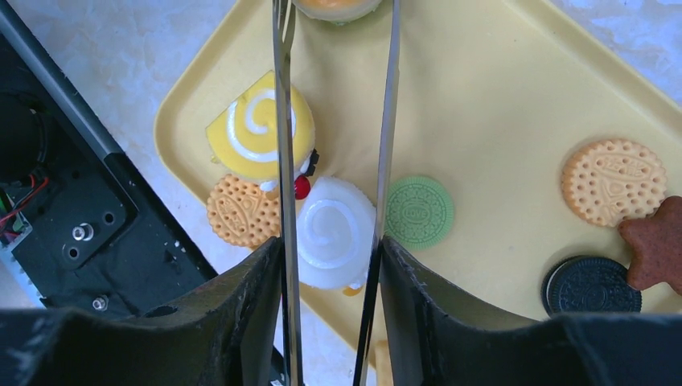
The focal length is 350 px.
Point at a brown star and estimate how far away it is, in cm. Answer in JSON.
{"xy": [652, 235], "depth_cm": 17.6}
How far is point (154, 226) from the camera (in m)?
0.25
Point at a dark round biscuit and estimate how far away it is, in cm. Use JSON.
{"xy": [585, 287], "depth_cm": 18.8}
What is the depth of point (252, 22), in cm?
22.2
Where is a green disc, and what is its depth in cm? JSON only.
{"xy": [420, 208], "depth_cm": 20.8}
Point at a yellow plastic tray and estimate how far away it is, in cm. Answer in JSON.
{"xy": [517, 90], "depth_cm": 19.9}
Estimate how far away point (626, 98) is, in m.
0.19
